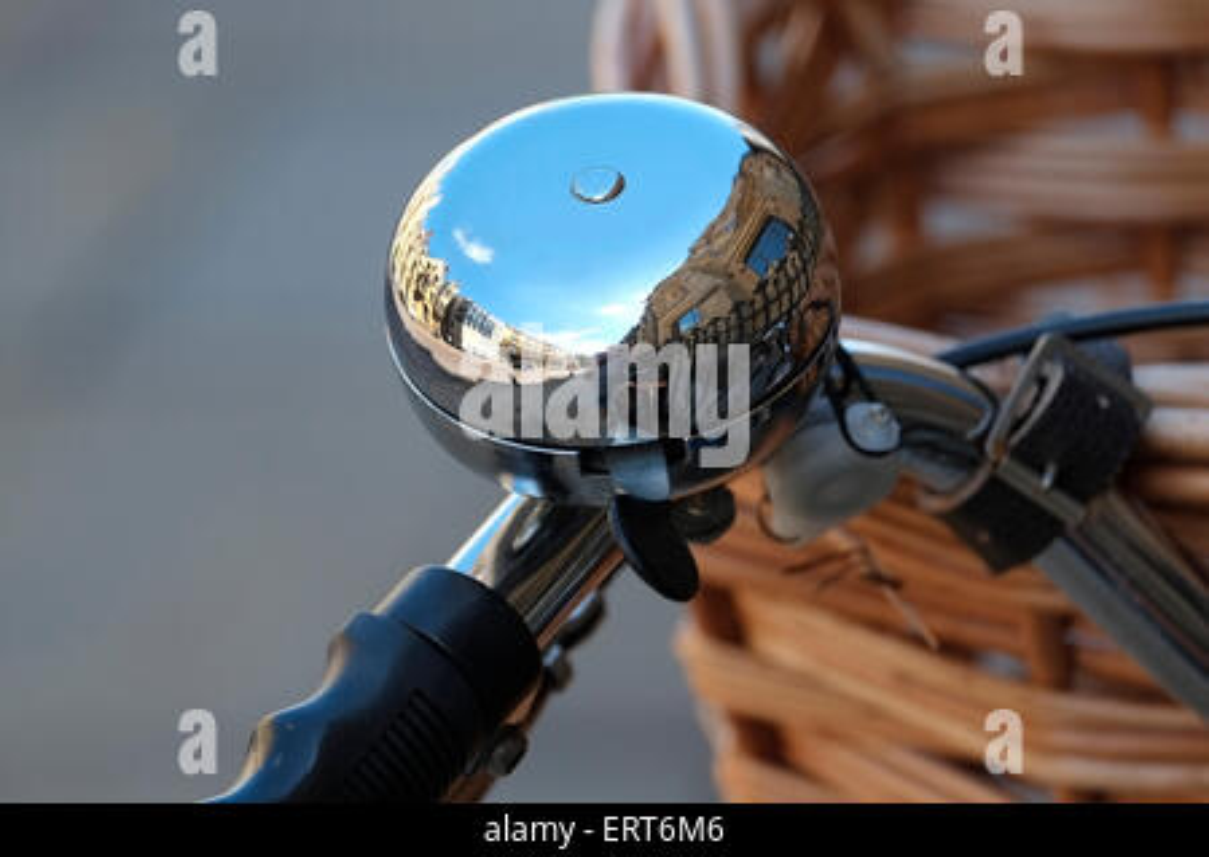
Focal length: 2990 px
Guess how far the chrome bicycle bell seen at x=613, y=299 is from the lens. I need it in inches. About 15in
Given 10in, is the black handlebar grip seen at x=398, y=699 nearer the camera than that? Nope
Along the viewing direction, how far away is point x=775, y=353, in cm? About 40cm
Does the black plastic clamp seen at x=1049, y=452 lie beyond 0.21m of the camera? Yep
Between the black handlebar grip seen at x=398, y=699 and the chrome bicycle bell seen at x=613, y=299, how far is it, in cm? About 6cm
